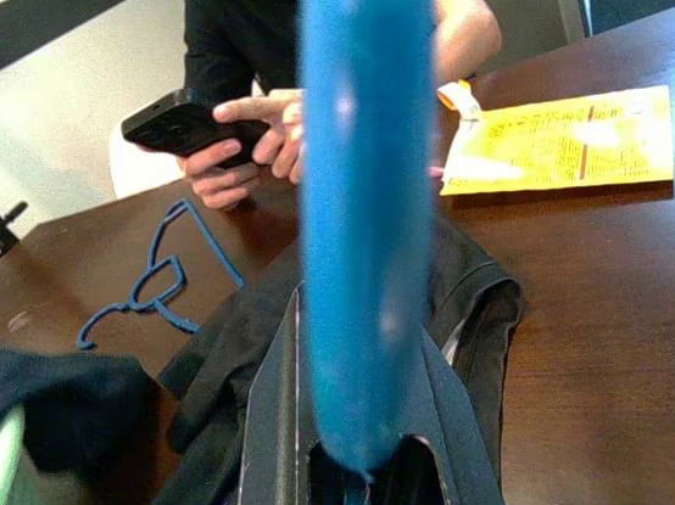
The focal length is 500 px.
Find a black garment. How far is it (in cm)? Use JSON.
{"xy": [241, 9], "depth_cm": 77.8}
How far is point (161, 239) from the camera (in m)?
0.633
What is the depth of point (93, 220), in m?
0.870
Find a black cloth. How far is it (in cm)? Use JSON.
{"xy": [84, 400], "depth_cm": 31.5}
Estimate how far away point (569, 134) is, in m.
0.370
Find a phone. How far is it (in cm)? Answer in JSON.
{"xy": [178, 127], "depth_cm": 41.2}
